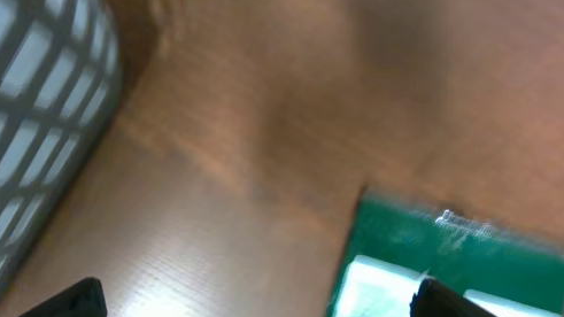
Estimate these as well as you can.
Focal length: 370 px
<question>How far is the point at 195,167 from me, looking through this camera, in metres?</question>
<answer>Approximately 0.240m.</answer>
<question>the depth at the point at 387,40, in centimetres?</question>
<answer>Approximately 25.9cm.</answer>
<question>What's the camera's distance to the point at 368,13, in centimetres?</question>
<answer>Approximately 26.0cm.</answer>
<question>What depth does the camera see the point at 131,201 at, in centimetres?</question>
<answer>Approximately 23.5cm.</answer>
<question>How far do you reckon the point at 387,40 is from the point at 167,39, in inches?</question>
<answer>Approximately 5.9in.</answer>
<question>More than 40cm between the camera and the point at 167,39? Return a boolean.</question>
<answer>False</answer>
